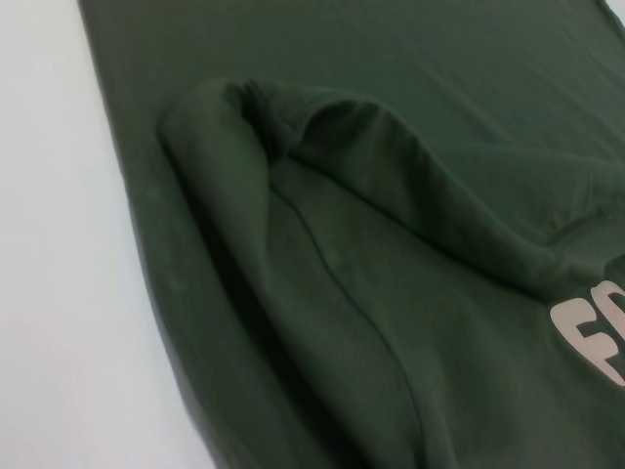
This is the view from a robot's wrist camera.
The distance from the camera to point [400, 200] is 26 centimetres.
The distance from the camera to point [449, 319] is 24 centimetres.
The distance from the camera to point [293, 50] is 30 centimetres.
The distance from the camera to point [159, 120] is 24 centimetres.
The distance from the camera to point [71, 235] is 19 centimetres.
